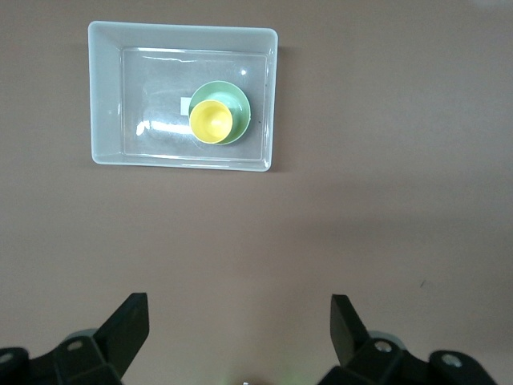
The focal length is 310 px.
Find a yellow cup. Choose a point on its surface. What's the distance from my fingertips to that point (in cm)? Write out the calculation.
Where the fingertips would meet: at (239, 313), depth ≈ 16.4 cm
Yellow cup: at (211, 119), depth ≈ 56.7 cm
Ahead = object depth − fingertip depth = 56.7 − 16.4 = 40.3 cm
Right of the fingertips ≈ -7.7 cm
Down from the fingertips ≈ -20.1 cm
Straight-line distance = √(ahead² + right² + down²) = √(40.3² + (-7.7)² + (-20.1)²) = 45.7 cm
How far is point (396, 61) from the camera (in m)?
0.62
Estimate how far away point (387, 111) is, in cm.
63.3
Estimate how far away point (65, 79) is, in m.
0.62
